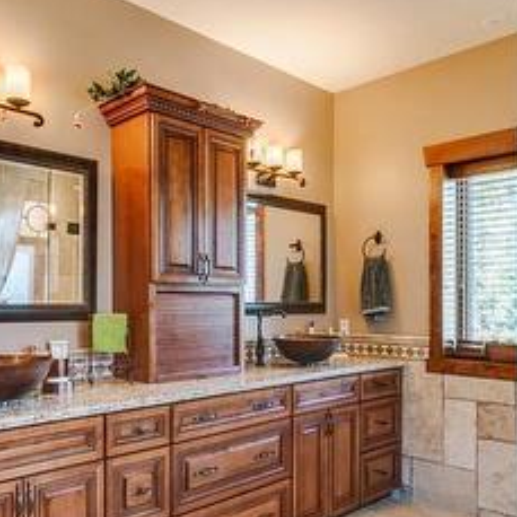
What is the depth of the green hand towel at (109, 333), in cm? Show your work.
Edge pixels: (109, 312), (109, 354)
Actual span ≈ 19.6 cm
Span in the image = 354 − 312 = 42 px
Focal length ≈ 550 px
Distance = focal length × actual span / span in the image = 550 × 19.6 / 42 = 256.7 cm
